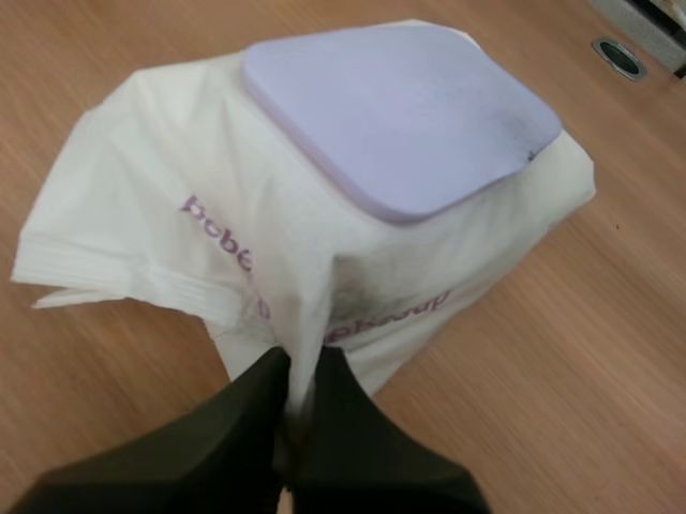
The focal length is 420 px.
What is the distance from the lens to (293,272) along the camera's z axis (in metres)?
0.095

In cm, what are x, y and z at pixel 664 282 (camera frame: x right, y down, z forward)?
(21.0, 1.7, 27.6)

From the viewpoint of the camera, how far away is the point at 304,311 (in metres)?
0.096

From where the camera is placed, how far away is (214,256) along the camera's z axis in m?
0.117

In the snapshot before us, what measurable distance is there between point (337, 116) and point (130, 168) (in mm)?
58

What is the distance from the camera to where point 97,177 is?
0.382ft

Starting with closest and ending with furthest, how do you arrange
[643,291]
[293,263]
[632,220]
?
[293,263] < [643,291] < [632,220]

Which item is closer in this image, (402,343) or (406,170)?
(406,170)

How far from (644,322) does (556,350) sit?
0.082 m

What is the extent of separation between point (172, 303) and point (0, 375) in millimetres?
52

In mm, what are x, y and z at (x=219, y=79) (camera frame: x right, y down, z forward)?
(-34, -46, 108)

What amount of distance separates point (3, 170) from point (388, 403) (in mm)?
166

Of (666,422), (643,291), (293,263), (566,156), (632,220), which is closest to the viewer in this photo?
(293,263)

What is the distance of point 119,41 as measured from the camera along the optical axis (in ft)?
0.666

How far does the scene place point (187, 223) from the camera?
0.374 ft

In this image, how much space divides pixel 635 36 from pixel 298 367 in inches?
26.62

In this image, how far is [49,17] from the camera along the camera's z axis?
0.636 feet

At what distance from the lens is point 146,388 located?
0.132m

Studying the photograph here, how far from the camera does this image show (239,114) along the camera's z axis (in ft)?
0.338

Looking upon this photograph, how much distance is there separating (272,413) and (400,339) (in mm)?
59

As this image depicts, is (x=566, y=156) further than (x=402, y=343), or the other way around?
(x=566, y=156)

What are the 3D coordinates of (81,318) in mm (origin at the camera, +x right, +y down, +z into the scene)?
(-88, 20, 135)

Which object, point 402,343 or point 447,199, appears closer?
point 447,199
